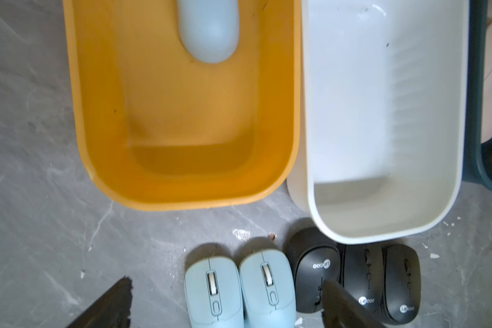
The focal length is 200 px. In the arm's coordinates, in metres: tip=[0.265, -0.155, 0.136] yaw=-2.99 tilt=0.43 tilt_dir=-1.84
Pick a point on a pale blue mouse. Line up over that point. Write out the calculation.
Pale blue mouse: at (208, 16)
Where the gripper would land: (201, 215)
Error right in the picture ≈ 0.006 m
Error up in the picture ≈ 0.173 m
Picture right, in the arm's axes = (cos(yaw), sin(yaw)) = (cos(-2.99), sin(-2.99)) = (-0.989, -0.151)
Picture up, in the arm's axes = (-sin(yaw), cos(yaw)) = (0.151, -0.989)
Move = error right · picture right + error up · picture up = 0.006 · (-0.989, -0.151) + 0.173 · (0.151, -0.989) = (0.020, -0.172) m
New position = tip + move = (0.265, -0.155) + (0.020, -0.172) = (0.285, -0.327) m
Length of the move = √(0.020² + (-0.172)²) = 0.173 m
Lined up to begin with (within 0.02 m)? 0.173 ≥ 0.02, so no
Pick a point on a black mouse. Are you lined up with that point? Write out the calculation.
Black mouse: at (311, 253)
Where the gripper would land: (201, 215)
Error right in the picture ≈ 0.116 m
Error up in the picture ≈ -0.038 m
Picture right, in the arm's axes = (cos(yaw), sin(yaw)) = (cos(-2.99), sin(-2.99)) = (-0.989, -0.151)
Picture up, in the arm's axes = (-sin(yaw), cos(yaw)) = (0.151, -0.989)
Move = error right · picture right + error up · picture up = 0.116 · (-0.989, -0.151) + (-0.038) · (0.151, -0.989) = (-0.120, 0.020) m
New position = tip + move = (0.265, -0.155) + (-0.120, 0.020) = (0.145, -0.135) m
Length of the move = √((-0.120)² + 0.020²) = 0.122 m
Lined up (within 0.02 m)? 0.122 ≥ 0.02, so no
